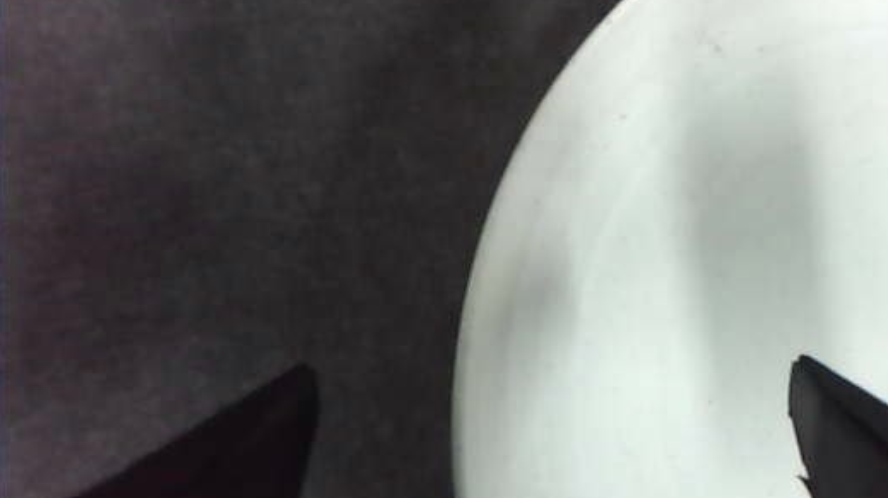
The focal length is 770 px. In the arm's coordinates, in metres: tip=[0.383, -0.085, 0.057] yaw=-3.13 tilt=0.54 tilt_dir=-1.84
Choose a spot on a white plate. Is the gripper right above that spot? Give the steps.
White plate: pixel (815, 148)
Going straight down, the gripper lands at: (547, 375)
Offset right in the picture ≈ 0.060 m
Offset up in the picture ≈ 0.045 m
Picture right, in the arm's axes = (cos(yaw), sin(yaw)) = (cos(-3.13), sin(-3.13)) = (-1.000, -0.012)
Picture up, in the arm's axes = (-sin(yaw), cos(yaw)) = (0.012, -1.000)
Move = offset right · picture right + offset up · picture up = 0.060 · (-1.000, -0.012) + 0.045 · (0.012, -1.000) = (-0.059, -0.046) m
New position = tip + move = (0.383, -0.085) + (-0.059, -0.046) = (0.324, -0.131) m
Length of the move = √((-0.059)² + (-0.046)²) = 0.075 m
Lined up (within 0.02 m)? 0.075 ≥ 0.02, so no
